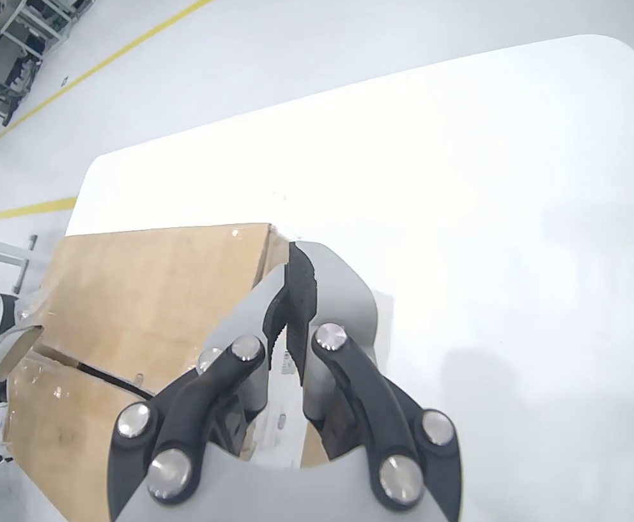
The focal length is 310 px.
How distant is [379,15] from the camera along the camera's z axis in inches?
49.21

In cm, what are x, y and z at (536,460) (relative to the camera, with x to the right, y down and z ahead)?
(16.4, 15.0, 22.6)

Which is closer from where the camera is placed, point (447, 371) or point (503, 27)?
point (447, 371)

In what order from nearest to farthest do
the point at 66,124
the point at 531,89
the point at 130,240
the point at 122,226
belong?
the point at 130,240, the point at 531,89, the point at 122,226, the point at 66,124

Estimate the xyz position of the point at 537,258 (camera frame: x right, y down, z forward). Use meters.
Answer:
(0.184, -0.002, 0.265)

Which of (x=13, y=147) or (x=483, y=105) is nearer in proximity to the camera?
(x=483, y=105)

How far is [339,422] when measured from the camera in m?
0.081

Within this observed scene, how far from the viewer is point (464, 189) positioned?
308mm

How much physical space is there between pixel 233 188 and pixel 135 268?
0.247 m

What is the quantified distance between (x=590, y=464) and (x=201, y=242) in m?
0.322

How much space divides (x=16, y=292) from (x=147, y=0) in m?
2.674

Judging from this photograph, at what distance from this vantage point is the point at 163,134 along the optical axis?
1.729 metres

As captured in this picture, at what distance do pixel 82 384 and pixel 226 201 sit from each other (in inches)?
11.83

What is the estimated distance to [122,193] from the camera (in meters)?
0.612

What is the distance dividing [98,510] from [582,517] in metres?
0.348

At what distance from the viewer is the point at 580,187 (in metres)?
0.264

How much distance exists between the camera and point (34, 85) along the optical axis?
358.4 centimetres

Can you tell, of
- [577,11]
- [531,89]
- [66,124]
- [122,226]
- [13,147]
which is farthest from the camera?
[13,147]

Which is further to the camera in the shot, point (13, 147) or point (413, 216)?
point (13, 147)

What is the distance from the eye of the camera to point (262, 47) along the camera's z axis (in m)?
1.541

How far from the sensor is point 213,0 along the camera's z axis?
1.924 m

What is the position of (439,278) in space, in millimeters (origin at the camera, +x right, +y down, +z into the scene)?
(113, 18, 297)

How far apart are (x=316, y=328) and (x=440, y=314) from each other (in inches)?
8.93
